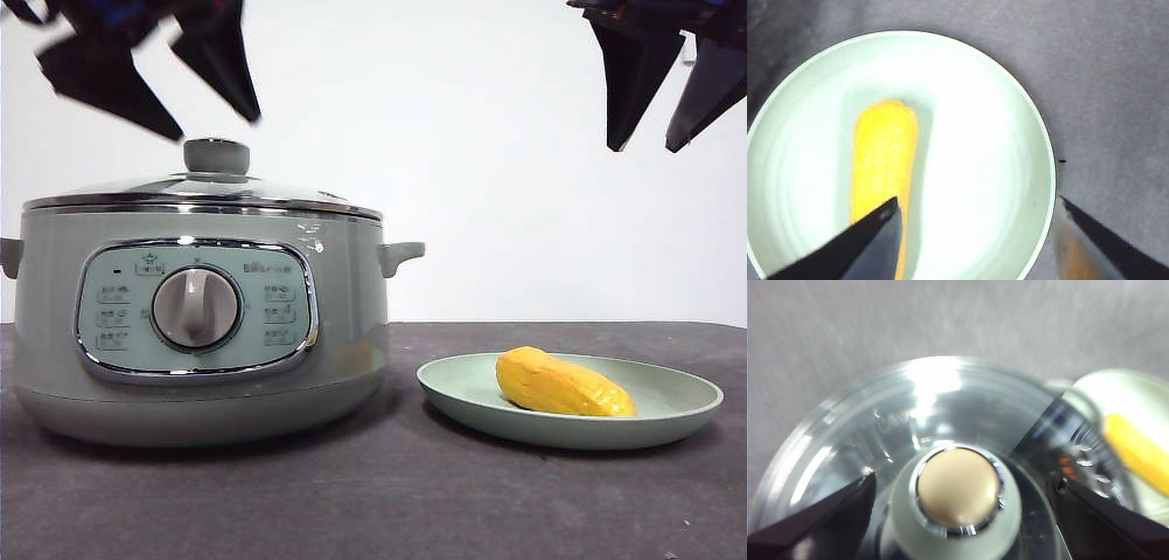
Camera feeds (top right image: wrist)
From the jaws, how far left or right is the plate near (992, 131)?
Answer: 10 mm to the right
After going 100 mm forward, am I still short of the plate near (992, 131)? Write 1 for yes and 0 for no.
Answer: 1
